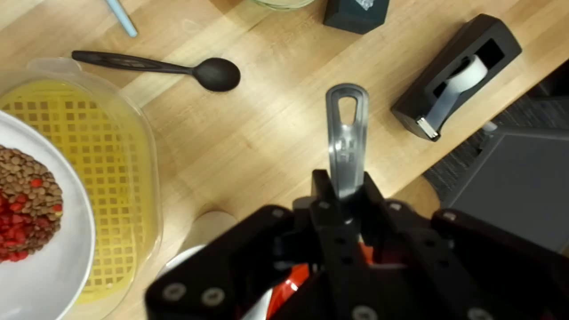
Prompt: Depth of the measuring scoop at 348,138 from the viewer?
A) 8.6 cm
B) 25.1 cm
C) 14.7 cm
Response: C

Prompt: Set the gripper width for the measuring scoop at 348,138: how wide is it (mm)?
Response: 17 mm

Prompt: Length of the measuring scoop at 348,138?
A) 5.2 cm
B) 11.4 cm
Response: A

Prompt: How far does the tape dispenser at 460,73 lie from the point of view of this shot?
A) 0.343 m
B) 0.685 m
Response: A

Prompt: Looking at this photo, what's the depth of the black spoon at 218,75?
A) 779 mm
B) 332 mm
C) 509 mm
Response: B

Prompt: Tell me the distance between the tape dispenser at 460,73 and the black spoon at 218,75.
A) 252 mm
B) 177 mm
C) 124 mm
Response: A

